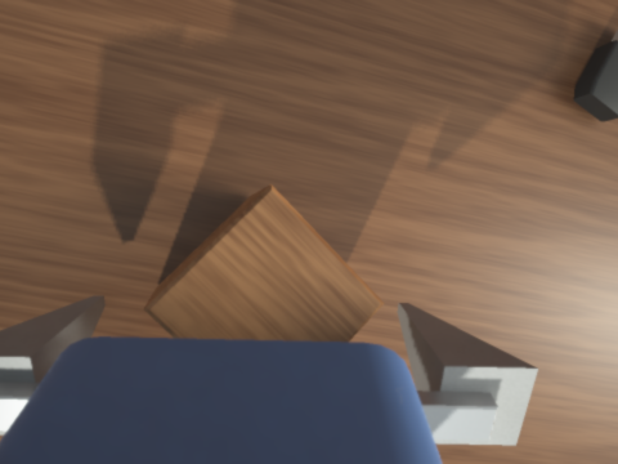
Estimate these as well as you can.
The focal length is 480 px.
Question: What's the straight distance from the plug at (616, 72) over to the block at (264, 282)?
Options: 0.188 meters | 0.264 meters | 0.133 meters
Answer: 0.188 meters

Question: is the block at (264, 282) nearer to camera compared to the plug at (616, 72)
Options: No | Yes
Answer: Yes

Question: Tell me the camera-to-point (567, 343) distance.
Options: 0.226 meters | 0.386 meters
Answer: 0.226 meters

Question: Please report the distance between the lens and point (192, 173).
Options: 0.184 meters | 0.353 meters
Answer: 0.184 meters

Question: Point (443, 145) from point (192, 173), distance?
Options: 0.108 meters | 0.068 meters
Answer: 0.108 meters

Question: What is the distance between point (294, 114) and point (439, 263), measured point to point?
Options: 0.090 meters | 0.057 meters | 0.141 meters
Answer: 0.090 meters

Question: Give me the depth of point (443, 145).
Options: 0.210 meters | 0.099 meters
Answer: 0.210 meters

